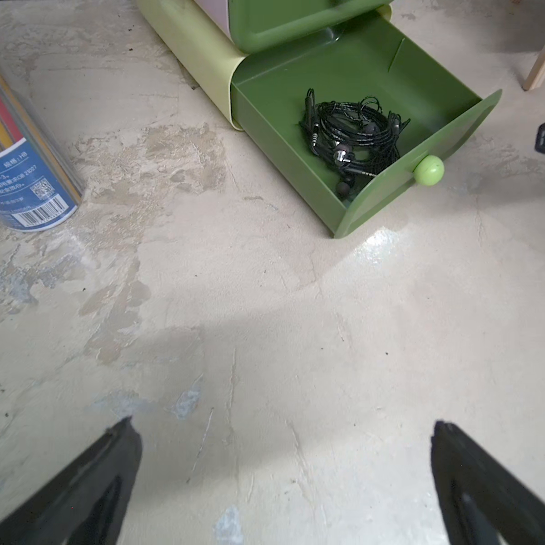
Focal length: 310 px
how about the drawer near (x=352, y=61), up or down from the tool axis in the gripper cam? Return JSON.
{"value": "up"}
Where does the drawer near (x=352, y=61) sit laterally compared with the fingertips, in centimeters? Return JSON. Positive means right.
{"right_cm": 7.7}
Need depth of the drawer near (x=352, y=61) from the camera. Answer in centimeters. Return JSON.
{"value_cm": 36.5}
